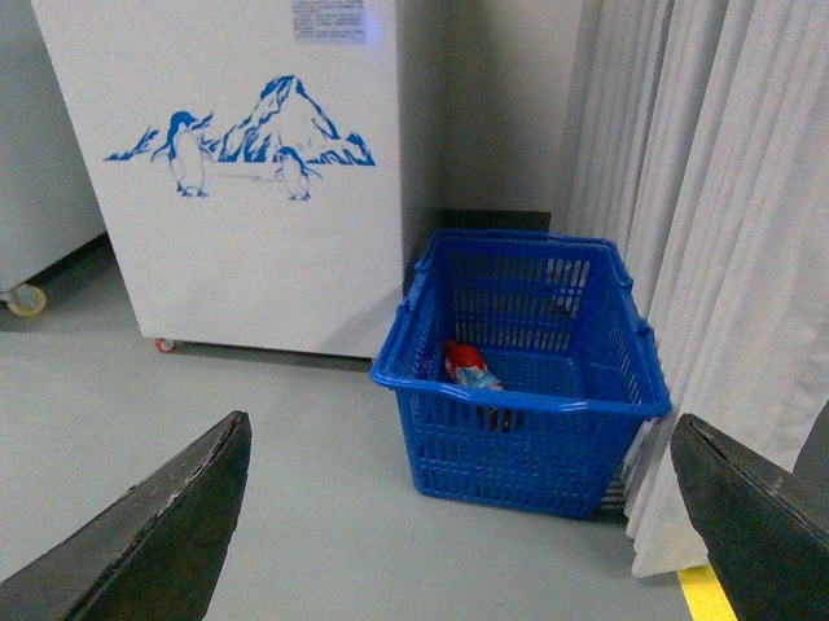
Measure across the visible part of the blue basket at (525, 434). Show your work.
Actual span: about 33.3 cm
Opposite edges: (382, 348), (667, 391)
Apparent span = sqrt((667 - 382)^2 + (391 - 348)^2) = 288 px
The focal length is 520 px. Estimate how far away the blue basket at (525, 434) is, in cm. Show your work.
Depth = focal length * actual span / apparent span = 520 * 33.3 / 288 = 60.1 cm
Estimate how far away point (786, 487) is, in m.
0.077
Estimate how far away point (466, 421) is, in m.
0.640
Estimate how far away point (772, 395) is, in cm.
47.2
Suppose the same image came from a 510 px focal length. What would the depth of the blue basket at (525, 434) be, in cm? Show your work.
Depth = focal length * actual span / apparent span = 510 * 33.3 / 288 = 59.0 cm
